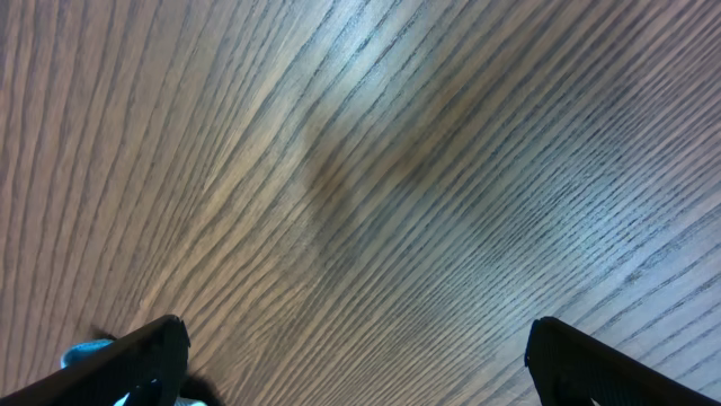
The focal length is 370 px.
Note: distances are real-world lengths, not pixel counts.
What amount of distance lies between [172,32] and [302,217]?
9.6 cm

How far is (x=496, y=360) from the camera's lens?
181 millimetres

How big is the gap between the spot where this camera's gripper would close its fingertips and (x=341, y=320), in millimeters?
100

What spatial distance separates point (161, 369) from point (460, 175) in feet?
0.397

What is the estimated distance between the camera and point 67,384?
5.9 cm

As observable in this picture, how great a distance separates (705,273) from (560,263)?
5.4 cm

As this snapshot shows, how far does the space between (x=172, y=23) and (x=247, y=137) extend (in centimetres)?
5.5

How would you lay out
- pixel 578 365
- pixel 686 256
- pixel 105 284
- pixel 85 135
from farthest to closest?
1. pixel 105 284
2. pixel 85 135
3. pixel 686 256
4. pixel 578 365

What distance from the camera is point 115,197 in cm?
19.0

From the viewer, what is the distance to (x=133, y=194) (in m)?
0.187

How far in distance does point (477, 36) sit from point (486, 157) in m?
0.045

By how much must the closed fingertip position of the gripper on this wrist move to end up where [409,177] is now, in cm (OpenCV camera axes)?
(2.2, -4.5, 6.1)

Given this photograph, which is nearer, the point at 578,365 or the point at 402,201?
the point at 578,365

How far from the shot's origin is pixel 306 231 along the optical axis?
0.575ft

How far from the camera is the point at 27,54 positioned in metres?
0.169

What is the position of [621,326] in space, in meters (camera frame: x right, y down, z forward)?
(0.118, 0.056, 0.162)

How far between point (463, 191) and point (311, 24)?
0.296 feet

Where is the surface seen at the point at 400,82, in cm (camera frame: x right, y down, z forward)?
(1.7, -4.6, 14.2)

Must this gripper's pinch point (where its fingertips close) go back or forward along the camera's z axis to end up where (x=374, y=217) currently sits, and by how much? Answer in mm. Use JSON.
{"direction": "forward", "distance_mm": 70}

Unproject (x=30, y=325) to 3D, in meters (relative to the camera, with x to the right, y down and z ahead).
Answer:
(-0.220, 0.083, 0.244)

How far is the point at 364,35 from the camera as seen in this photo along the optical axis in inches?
5.45

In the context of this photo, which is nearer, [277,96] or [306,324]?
[277,96]

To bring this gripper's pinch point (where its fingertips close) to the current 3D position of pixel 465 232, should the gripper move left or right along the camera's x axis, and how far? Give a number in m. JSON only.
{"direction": "right", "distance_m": 0.048}

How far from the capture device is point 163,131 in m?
0.170

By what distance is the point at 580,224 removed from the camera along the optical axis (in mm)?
149

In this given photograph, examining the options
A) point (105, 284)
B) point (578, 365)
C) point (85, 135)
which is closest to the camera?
point (578, 365)
